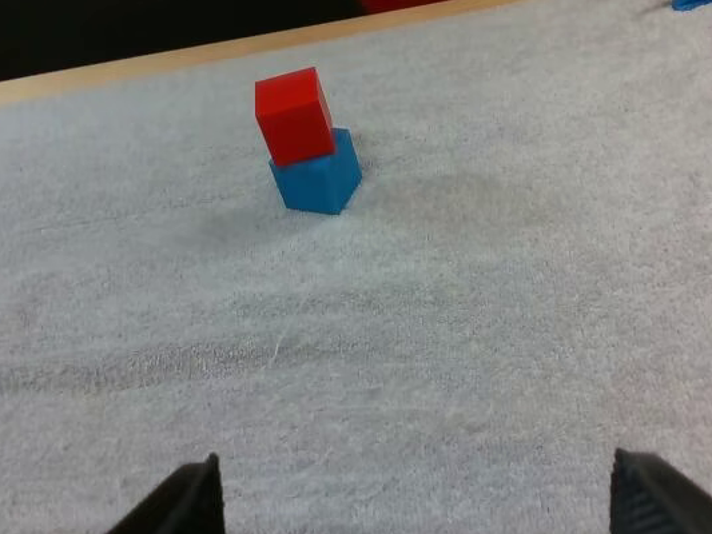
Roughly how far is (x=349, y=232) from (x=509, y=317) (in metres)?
0.127

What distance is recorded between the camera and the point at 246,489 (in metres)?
0.388

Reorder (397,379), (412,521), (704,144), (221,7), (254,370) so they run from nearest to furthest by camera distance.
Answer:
1. (412,521)
2. (397,379)
3. (254,370)
4. (704,144)
5. (221,7)

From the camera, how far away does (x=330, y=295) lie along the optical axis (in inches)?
18.49

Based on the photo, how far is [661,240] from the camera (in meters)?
0.440

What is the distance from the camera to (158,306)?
1.635 feet

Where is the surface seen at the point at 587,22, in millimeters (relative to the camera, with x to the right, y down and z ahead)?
(174, -185, 618)

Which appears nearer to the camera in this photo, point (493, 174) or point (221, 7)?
point (493, 174)

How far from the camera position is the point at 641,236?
446 millimetres

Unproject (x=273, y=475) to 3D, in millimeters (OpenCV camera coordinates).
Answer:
(-40, 100, 389)

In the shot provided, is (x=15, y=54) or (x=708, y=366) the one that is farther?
(x=15, y=54)

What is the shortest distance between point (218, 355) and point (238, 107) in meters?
0.260

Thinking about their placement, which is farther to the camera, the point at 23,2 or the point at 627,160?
the point at 23,2

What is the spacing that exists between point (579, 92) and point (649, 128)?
0.064 meters

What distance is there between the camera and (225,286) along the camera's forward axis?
0.497 m

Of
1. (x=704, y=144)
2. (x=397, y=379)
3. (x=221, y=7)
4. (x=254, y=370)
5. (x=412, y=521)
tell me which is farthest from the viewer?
(x=221, y=7)

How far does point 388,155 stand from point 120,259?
19.1 cm

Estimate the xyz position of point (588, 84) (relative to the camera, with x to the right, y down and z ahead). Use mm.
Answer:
(159, -125, 560)

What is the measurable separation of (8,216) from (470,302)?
0.364m

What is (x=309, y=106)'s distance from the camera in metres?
0.476

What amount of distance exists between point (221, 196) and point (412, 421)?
0.245 meters

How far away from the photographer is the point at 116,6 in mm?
1015

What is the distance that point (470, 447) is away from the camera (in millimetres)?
374
